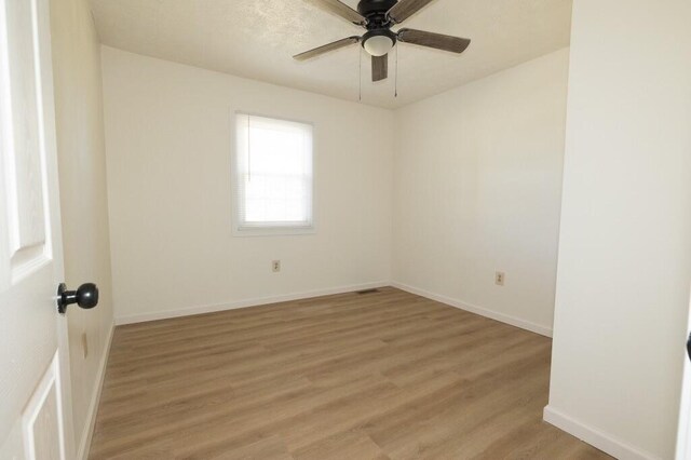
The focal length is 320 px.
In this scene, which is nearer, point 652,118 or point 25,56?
point 25,56

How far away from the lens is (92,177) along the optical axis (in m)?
2.06

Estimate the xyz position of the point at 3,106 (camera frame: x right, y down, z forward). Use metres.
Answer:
(-0.48, -0.17, 0.46)

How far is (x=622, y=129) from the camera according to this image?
1.44 meters

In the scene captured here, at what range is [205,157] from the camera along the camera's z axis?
10.9 feet

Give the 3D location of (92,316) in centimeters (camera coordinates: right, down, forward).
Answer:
(-143, 49, 183)

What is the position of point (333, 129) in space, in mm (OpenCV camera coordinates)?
(-157, -1273, 4086)

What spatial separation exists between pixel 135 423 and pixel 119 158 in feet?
7.58

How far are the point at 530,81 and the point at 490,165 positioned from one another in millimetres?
816

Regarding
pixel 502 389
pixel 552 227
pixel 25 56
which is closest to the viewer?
pixel 25 56

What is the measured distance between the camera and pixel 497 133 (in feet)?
10.7

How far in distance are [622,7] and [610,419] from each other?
6.14 feet

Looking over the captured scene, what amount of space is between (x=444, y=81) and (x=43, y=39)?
3.50m

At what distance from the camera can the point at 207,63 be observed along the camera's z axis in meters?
3.12

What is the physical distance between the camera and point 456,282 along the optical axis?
3.73 meters

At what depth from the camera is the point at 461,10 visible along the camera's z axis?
2.25m

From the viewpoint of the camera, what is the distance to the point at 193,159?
3.27 metres

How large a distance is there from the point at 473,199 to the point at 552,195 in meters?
0.79

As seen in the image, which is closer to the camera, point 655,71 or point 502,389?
point 655,71

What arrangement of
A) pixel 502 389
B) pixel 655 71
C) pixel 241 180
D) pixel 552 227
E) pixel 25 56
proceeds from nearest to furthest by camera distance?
pixel 25 56, pixel 655 71, pixel 502 389, pixel 552 227, pixel 241 180

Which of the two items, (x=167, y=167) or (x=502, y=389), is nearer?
(x=502, y=389)

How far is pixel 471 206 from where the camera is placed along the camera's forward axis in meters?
3.54

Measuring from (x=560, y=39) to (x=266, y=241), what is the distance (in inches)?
131
